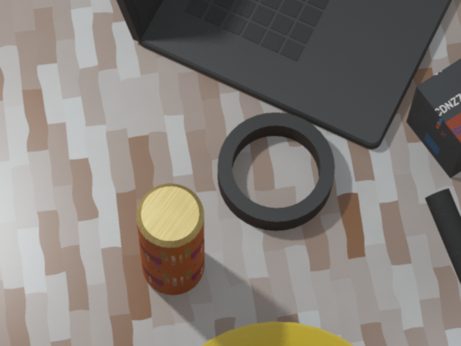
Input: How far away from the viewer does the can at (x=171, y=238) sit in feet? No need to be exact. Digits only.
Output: 4
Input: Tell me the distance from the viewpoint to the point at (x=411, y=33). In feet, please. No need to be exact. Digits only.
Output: 5
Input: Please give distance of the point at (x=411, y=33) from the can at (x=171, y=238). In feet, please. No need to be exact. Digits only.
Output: 1
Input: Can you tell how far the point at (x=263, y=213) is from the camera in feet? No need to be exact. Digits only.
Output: 5
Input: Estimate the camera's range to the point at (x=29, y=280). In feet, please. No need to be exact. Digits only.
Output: 5
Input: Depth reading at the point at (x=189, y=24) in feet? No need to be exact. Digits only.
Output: 5
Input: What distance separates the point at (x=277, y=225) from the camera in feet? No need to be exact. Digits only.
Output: 5
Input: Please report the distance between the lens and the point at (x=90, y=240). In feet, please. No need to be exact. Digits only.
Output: 5
